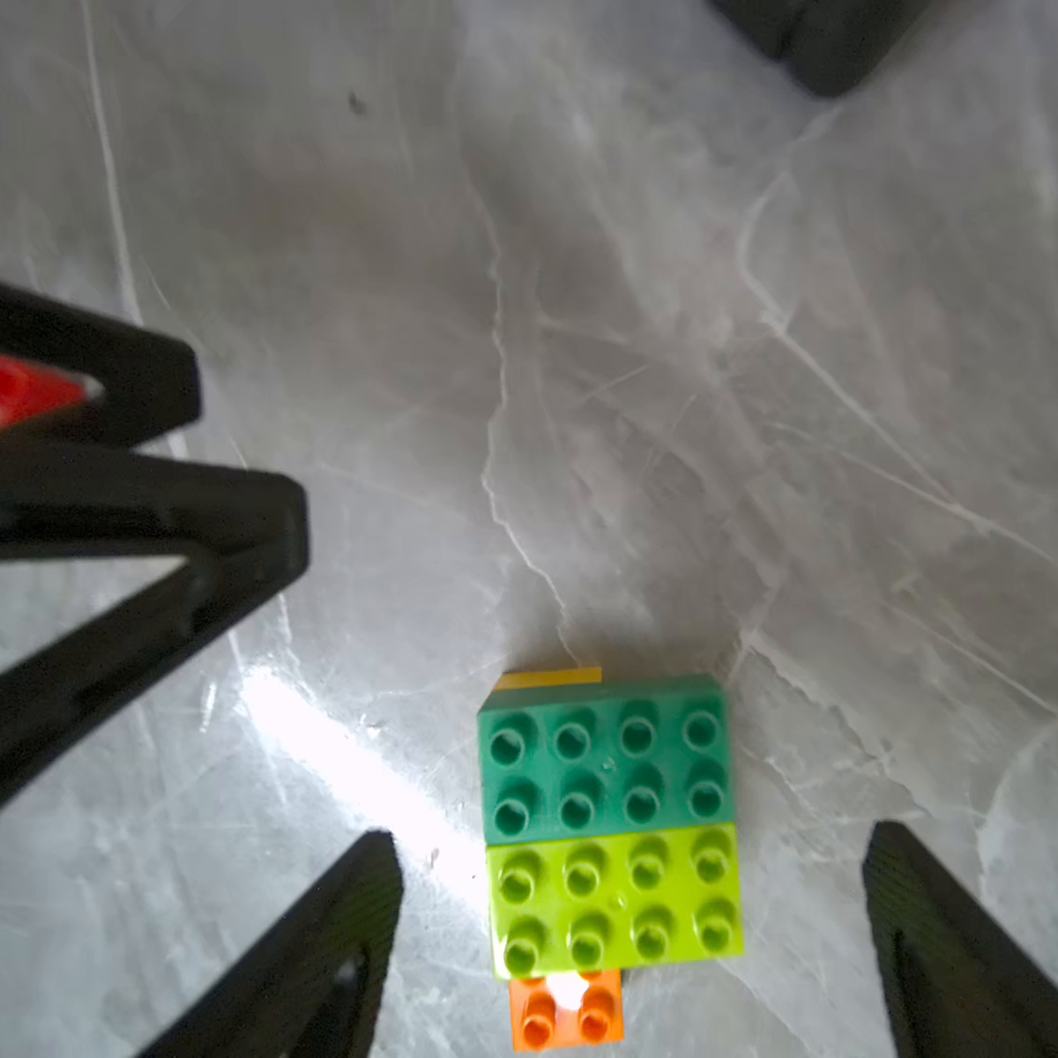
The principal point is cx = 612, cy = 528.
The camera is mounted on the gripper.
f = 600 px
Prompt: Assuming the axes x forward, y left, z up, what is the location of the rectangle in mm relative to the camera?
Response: 150, 1, -70

